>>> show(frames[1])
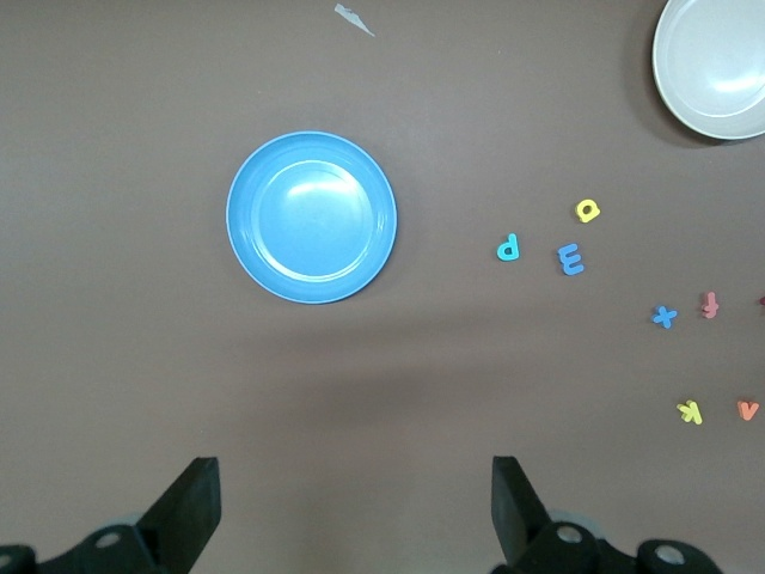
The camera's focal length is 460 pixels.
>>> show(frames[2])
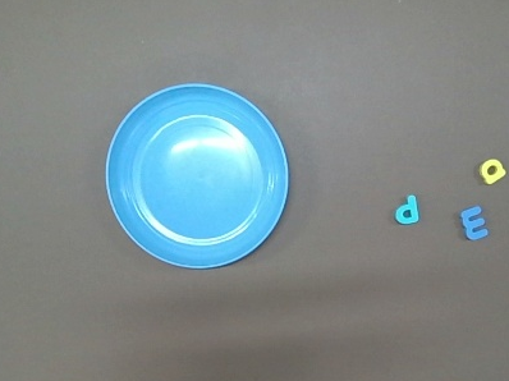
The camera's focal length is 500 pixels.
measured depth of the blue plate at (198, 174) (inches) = 21.9
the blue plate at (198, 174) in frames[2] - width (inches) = 7.9
